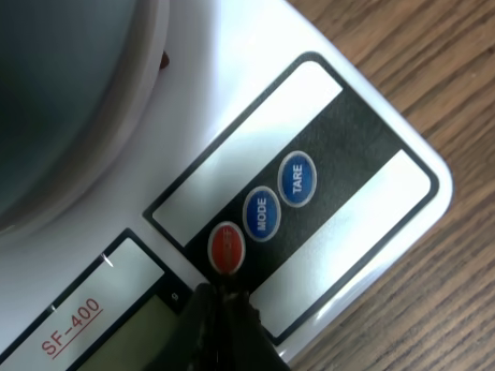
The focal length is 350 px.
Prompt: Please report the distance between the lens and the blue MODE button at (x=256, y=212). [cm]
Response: ~10 centimeters

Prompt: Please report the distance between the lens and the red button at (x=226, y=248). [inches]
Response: ~4 inches

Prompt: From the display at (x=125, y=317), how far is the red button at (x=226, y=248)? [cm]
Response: ~4 centimeters

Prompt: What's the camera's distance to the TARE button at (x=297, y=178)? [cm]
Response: ~10 centimeters

